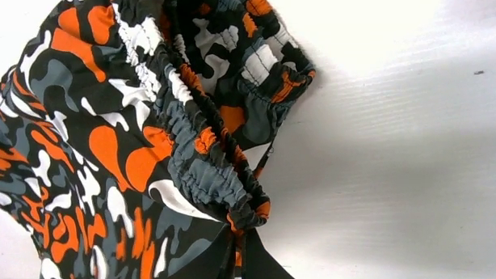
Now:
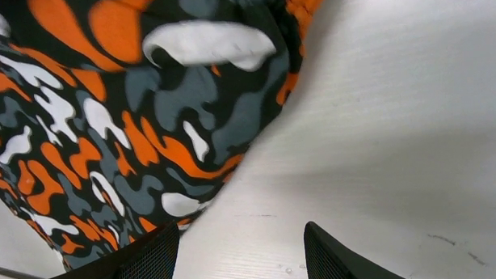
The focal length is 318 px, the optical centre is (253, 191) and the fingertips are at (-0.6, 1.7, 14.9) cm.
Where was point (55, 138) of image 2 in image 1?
[83, 206]
